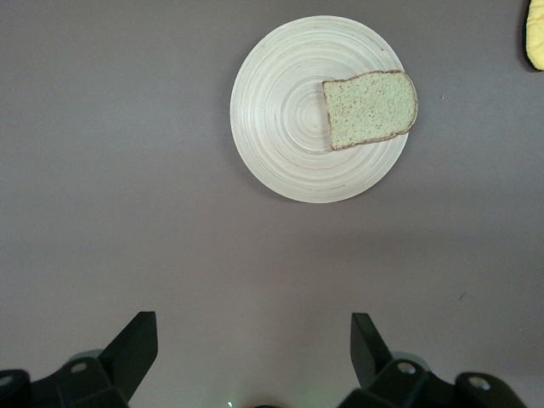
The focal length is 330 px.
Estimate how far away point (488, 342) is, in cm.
65.1
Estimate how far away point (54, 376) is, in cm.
10.0
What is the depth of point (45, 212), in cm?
62.1
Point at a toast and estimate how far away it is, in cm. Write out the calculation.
Position in the image: (371, 109)
Endpoints: (327, 116), (416, 98)
Span in the image = √((416 − 327)² + (116 − 98)²) = 91 px
Actual span ≈ 14.3 cm
Distance = focal length × actual span ÷ span in the image = 330 × 14.3 ÷ 91 = 51.9 cm
